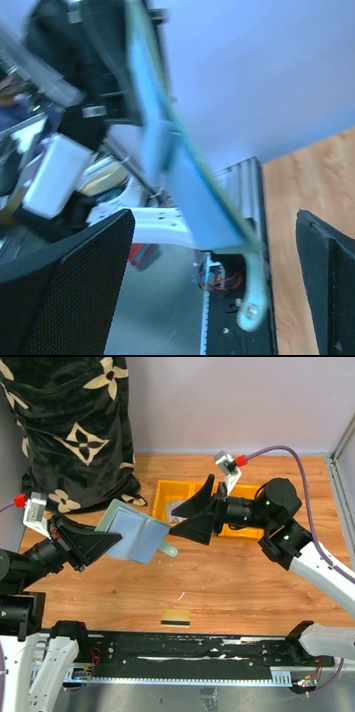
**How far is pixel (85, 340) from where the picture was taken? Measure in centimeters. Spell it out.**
ten centimetres

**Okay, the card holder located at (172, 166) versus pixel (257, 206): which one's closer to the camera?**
the card holder located at (172, 166)

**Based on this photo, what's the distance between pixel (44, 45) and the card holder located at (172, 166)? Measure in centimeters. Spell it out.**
twenty-four centimetres

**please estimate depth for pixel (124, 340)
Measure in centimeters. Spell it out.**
sixty-seven centimetres

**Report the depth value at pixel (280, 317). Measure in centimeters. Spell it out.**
forty-nine centimetres

